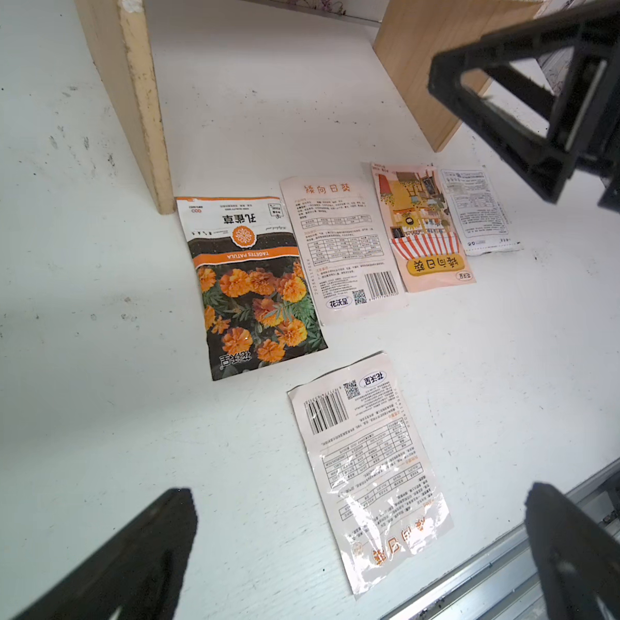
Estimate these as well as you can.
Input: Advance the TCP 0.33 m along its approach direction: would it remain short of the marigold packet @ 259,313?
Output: no
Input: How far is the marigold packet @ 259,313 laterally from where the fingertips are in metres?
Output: It comes to 0.100 m to the left.
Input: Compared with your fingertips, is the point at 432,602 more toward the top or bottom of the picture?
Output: The point at 432,602 is nearer the bottom of the picture than the fingertips.
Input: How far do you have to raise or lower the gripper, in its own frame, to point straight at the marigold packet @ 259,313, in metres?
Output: Move the gripper 0.072 m down.
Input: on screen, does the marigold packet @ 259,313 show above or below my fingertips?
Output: The marigold packet @ 259,313 appears above the fingertips in the image.
